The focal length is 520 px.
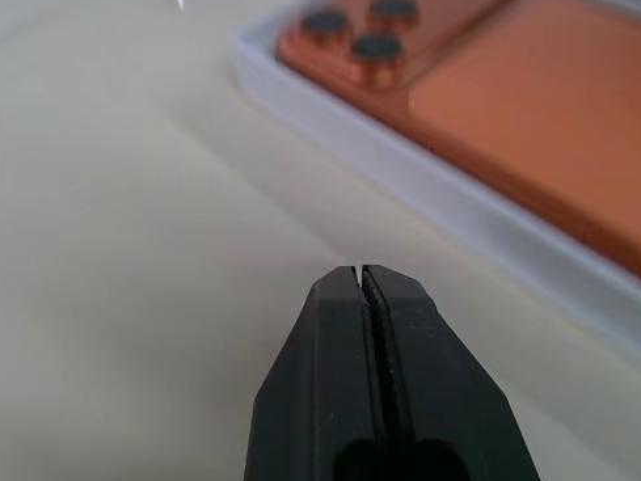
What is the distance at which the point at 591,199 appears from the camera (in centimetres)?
11.5

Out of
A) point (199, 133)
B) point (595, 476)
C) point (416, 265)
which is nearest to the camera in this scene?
point (595, 476)

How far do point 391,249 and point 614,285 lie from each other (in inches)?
1.96

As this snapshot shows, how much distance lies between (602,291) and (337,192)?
0.227 feet

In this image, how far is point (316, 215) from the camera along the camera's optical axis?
0.139 m

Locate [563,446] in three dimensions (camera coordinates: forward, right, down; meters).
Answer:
(0.100, 0.047, 0.040)

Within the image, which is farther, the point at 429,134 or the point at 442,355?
the point at 429,134

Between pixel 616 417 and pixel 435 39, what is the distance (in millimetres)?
106

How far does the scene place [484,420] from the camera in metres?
0.061

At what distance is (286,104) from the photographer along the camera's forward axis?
159mm

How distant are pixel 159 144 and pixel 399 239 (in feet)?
0.266

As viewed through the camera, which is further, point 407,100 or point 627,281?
point 407,100

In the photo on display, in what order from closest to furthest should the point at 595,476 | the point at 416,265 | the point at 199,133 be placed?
the point at 595,476, the point at 416,265, the point at 199,133

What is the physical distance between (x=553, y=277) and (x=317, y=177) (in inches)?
2.62

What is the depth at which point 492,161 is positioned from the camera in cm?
12.4

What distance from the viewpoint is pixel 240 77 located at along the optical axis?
17.4 cm

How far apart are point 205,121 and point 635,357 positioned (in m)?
0.134

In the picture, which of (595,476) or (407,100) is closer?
(595,476)

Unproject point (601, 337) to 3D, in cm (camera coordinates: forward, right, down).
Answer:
(11.3, 6.1, 2.1)

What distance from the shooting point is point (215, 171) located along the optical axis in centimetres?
15.2

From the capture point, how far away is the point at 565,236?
11.7cm

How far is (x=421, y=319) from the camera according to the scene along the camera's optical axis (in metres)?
0.073

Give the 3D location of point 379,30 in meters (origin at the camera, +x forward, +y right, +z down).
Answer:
(0.151, 0.017, -0.062)
